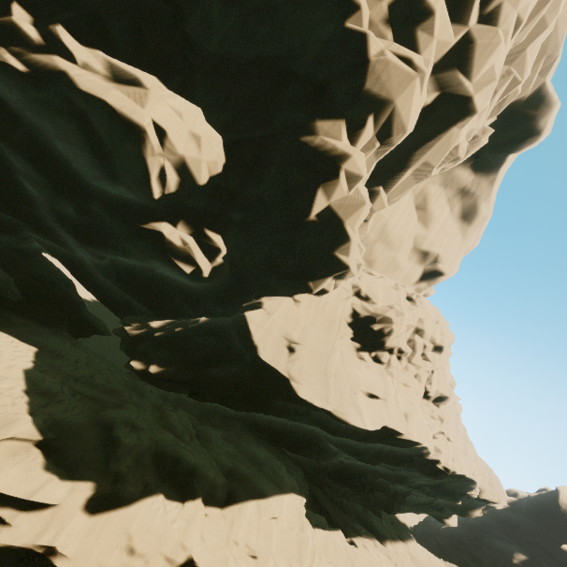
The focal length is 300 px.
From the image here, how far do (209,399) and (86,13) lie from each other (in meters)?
13.8

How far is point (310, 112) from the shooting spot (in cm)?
1174

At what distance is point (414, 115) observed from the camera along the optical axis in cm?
1311

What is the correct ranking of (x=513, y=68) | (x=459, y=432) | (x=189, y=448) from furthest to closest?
(x=459, y=432)
(x=513, y=68)
(x=189, y=448)

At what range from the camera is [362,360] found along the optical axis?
575 inches

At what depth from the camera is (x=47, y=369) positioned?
11922 mm

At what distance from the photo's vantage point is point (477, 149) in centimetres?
2180

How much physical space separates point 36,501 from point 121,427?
11.1ft

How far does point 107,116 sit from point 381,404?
44.3ft

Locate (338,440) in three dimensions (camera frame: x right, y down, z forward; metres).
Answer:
(3.05, 8.72, 16.57)

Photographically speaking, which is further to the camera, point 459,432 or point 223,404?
point 459,432

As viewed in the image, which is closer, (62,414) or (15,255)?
(62,414)

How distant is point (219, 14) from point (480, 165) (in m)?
22.7

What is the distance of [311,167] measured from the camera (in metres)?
12.0

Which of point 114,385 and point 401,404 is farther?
point 114,385

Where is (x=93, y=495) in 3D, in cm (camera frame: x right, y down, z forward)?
(-552, 616, 856)

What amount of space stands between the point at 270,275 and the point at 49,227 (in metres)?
10.5

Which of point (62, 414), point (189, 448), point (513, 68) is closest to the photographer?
point (62, 414)

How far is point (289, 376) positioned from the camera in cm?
989

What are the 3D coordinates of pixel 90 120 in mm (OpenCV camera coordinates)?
(-5807, -4902, 8991)

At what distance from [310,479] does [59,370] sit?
20356 millimetres

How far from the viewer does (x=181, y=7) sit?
38.3ft

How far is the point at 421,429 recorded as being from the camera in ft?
40.1
